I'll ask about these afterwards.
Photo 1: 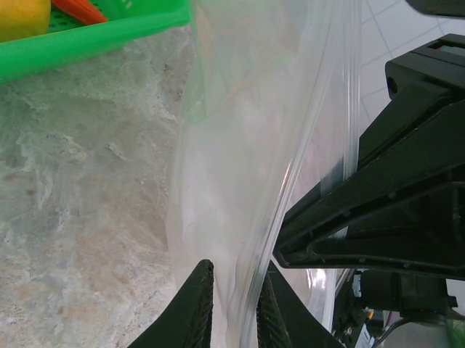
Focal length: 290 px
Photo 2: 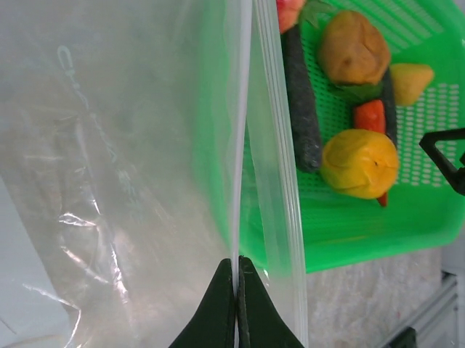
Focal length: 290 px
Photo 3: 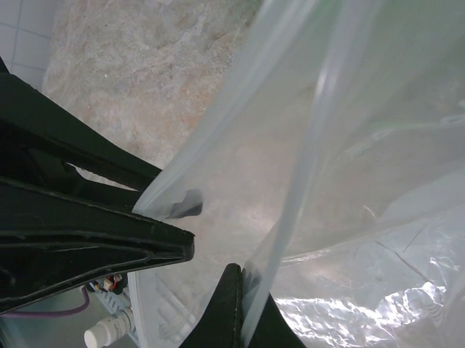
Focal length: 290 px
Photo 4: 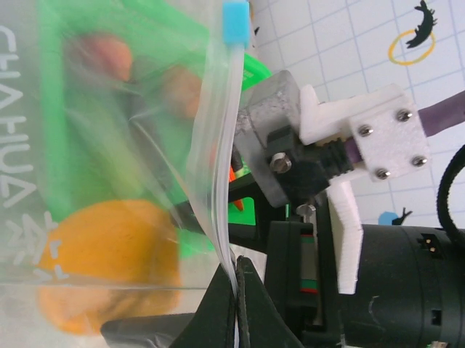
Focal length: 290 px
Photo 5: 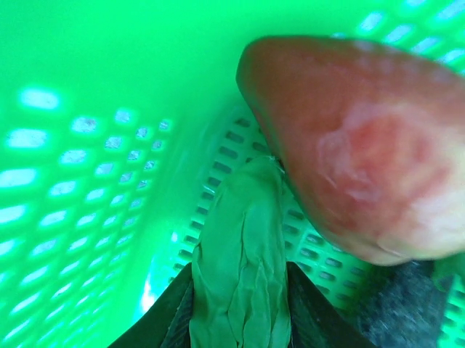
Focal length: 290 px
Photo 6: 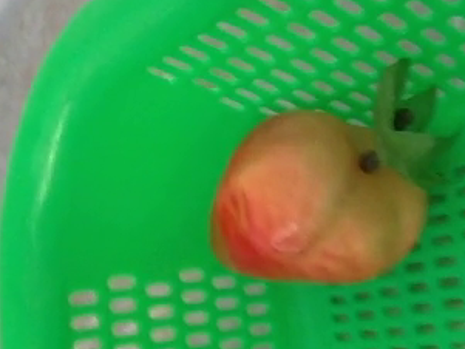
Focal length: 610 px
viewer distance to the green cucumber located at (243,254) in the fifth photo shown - 7.6 cm.
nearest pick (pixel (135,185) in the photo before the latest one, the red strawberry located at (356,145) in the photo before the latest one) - The red strawberry located at (356,145) in the photo before the latest one.
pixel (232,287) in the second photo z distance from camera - 7.4 cm.
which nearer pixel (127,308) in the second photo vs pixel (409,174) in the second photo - Pixel (127,308) in the second photo.
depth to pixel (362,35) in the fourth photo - 61.5 cm.
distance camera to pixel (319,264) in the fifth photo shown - 12.0 cm.
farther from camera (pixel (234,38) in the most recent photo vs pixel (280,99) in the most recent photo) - Pixel (280,99) in the most recent photo.
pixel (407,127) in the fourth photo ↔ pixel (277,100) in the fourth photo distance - 3.9 cm.
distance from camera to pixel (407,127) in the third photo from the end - 8.3 cm.
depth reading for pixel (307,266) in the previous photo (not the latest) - 12.0 cm.
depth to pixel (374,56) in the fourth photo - 60.9 cm.
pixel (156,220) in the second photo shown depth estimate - 22.5 cm.
